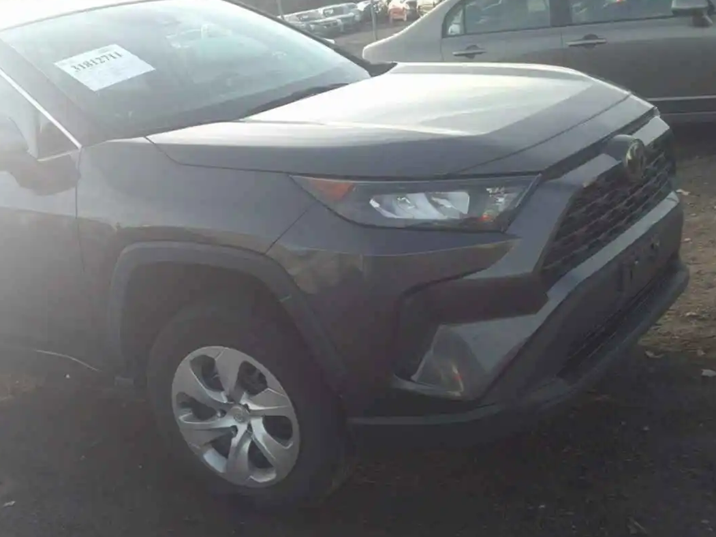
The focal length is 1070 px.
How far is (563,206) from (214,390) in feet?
4.24

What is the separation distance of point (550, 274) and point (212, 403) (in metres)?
1.21

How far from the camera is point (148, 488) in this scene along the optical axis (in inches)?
162

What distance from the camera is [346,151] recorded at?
10.8 feet

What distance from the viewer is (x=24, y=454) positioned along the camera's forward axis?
4632 mm

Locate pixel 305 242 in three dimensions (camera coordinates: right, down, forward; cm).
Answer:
(-16, -8, 323)

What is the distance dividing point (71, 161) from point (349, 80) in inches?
53.6

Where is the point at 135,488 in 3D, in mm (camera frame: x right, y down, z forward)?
(-876, 870, 4142)

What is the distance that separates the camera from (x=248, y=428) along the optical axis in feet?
11.8

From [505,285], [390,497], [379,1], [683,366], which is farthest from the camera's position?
[379,1]

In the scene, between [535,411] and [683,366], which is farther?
[683,366]

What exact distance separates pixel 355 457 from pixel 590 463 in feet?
2.82

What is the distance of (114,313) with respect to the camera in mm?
3735

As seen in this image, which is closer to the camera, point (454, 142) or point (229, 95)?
point (454, 142)

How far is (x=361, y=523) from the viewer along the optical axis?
3.68 meters

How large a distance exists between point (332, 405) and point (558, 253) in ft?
2.75

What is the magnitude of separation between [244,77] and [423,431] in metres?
1.86

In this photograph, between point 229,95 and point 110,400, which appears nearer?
point 229,95

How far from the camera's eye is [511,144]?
3349mm

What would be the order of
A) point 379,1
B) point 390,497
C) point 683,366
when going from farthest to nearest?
point 379,1
point 683,366
point 390,497

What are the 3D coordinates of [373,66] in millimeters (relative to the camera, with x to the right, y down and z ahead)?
(64, -895, 4889)

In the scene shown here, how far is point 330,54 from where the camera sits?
16.2 ft

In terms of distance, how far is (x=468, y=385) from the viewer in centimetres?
314
